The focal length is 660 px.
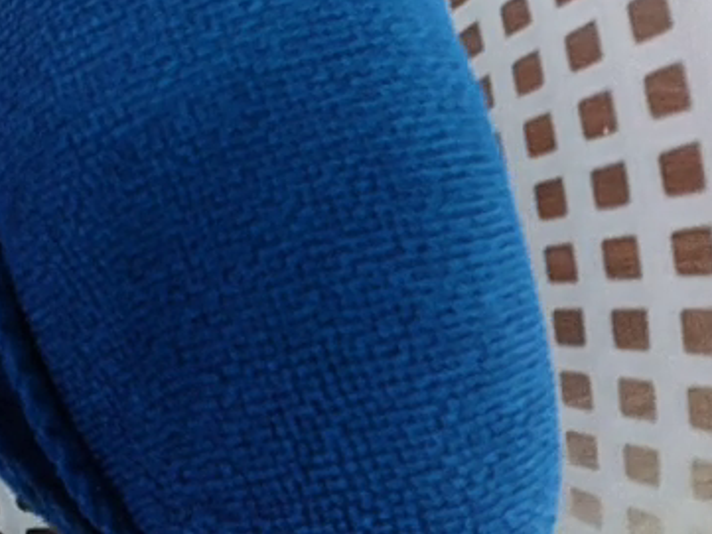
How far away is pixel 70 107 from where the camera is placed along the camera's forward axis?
57 millimetres

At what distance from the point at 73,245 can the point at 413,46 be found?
3.7 cm

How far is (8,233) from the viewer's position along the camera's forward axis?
0.201ft

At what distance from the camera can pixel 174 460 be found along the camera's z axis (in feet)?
0.195

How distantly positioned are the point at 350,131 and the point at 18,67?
0.033 meters

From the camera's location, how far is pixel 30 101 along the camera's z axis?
0.188 ft

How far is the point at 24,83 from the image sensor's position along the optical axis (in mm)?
57

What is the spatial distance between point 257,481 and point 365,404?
0.012m

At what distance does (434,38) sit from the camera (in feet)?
0.207

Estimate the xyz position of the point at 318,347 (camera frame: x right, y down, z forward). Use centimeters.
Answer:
(-0.3, 0.7, 5.7)

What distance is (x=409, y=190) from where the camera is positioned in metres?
0.058

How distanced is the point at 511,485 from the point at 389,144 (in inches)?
1.31

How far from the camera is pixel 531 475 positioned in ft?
0.196

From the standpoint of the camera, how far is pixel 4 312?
0.064 metres

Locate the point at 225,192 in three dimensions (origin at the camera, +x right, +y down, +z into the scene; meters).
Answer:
(-0.011, -0.007, 0.057)

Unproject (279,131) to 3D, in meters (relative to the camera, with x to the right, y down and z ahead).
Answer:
(-0.007, -0.012, 0.057)
